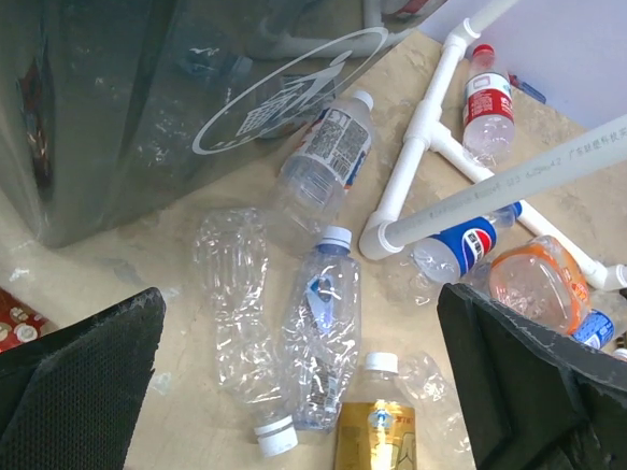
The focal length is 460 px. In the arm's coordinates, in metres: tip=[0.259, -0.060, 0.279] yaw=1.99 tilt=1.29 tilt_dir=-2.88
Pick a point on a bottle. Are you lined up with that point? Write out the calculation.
Bottle: pixel (375, 426)
Spot straight below the gripper: (160, 363)
Error right in the image ≈ 0.167 m
Error up in the image ≈ -0.047 m
Image right, in the arm's axes = (cos(yaw), sin(yaw)) = (cos(1.99), sin(1.99)) = (-0.407, 0.913)
Image up, in the arm's axes = (-sin(yaw), cos(yaw)) = (-0.913, -0.407)
Move = error right × image right + error up × image up = 0.167 × (-0.407, 0.913) + (-0.047) × (-0.913, -0.407) = (-0.025, 0.172) m
Target = tip + move = (0.259, -0.060) + (-0.025, 0.172) = (0.234, 0.112) m
Distance to move = √((-0.025)² + 0.172²) = 0.174 m
Lined up (within 0.02 m)? 0.174 ≥ 0.02, so no
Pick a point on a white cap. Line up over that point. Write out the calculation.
White cap: pixel (379, 359)
Spot straight below the gripper: (160, 363)
Error right in the image ≈ 0.182 m
Error up in the image ≈ 0.008 m
Image right, in the arm's axes = (cos(yaw), sin(yaw)) = (cos(1.99), sin(1.99)) = (-0.407, 0.913)
Image up, in the arm's axes = (-sin(yaw), cos(yaw)) = (-0.913, -0.407)
Move = error right × image right + error up × image up = 0.182 × (-0.407, 0.913) + 0.008 × (-0.913, -0.407) = (-0.081, 0.163) m
Target = tip + move = (0.259, -0.060) + (-0.081, 0.163) = (0.178, 0.103) m
Distance to move = √((-0.081)² + 0.163²) = 0.182 m
Lined up already (within 0.02 m)? 0.182 ≥ 0.02, so no
